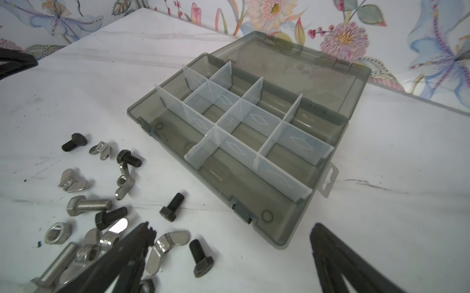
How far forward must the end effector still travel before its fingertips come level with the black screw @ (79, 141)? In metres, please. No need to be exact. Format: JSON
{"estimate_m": 0.20}
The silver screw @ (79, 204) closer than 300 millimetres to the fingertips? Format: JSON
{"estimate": true}
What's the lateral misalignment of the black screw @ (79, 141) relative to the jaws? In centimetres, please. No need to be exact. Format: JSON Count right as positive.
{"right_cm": -26}
